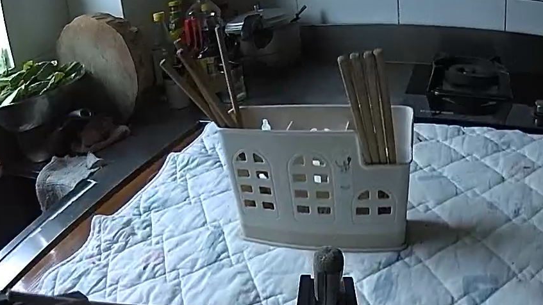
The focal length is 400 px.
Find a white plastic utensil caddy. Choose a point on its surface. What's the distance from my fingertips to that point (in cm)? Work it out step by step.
Where the fingertips would meet: pixel (323, 298), depth ≈ 12.9 cm
White plastic utensil caddy: pixel (302, 182), depth ≈ 39.2 cm
Forward = object depth - fingertip depth = 39.2 - 12.9 = 26.3 cm
Right of the fingertips ≈ -1.9 cm
Down from the fingertips ≈ -4.3 cm
Straight-line distance = √(forward² + right² + down²) = √(26.3² + (-1.9)² + (-4.3)²) = 26.7 cm
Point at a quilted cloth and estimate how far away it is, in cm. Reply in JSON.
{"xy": [519, 278], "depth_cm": 36.4}
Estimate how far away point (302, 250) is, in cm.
43.5
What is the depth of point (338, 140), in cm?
35.8
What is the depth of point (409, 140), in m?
0.39
